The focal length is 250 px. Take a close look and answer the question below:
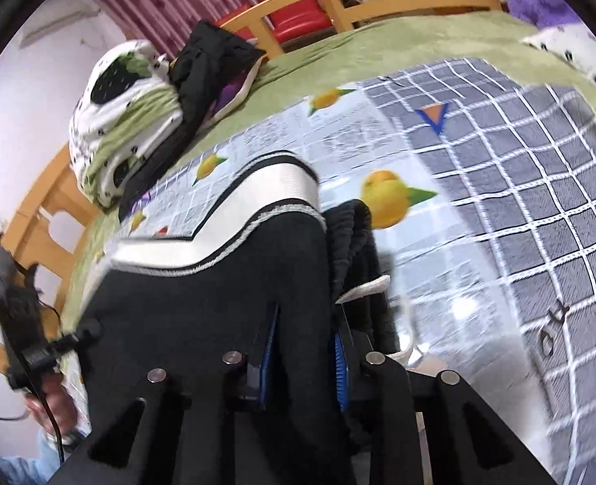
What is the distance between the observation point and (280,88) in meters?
0.548

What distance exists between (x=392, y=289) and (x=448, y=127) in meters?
0.194

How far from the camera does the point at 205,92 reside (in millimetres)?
551

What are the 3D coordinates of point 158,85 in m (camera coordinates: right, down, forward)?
(-0.406, -0.454, 0.531)

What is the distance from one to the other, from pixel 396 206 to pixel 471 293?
0.100 meters

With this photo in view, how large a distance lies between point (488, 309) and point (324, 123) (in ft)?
1.003

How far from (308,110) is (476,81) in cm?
27.4

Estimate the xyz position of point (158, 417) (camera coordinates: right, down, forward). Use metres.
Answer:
(-0.041, 0.051, 0.051)

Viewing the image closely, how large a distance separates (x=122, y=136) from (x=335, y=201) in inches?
25.66

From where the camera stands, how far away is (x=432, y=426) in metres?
0.055

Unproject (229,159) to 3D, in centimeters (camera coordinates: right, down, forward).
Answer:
(-11.8, -14.3, 40.5)

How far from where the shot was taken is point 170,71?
2.276ft

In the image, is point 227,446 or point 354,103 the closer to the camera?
point 227,446

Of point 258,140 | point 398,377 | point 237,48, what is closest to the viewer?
point 398,377

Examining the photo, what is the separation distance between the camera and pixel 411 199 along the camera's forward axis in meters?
0.201

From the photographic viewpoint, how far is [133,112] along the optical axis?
1.659 feet

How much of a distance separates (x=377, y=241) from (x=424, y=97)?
230 mm

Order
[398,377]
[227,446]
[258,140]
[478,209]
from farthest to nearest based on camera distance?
[258,140], [478,209], [398,377], [227,446]

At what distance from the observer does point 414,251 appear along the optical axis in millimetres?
177

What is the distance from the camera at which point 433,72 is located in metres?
0.291

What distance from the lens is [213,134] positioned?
57.7cm

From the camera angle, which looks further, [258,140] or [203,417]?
[258,140]

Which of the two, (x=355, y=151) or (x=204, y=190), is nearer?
(x=355, y=151)
